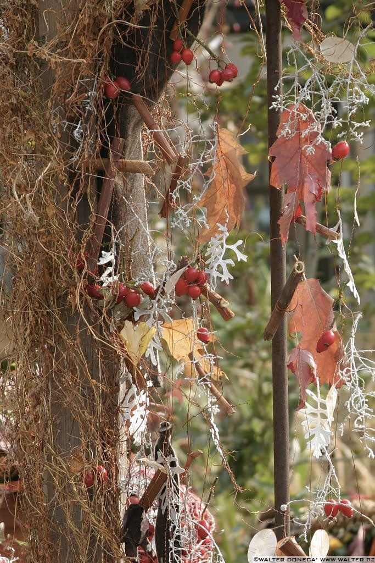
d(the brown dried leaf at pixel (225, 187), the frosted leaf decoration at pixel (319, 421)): 10.7in
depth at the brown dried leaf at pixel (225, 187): 40.5in
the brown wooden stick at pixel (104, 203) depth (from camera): 39.8in
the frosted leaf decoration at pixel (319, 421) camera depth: 38.6in
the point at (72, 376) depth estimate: 39.9in
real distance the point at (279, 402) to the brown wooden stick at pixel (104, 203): 11.2in
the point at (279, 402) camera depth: 39.9in
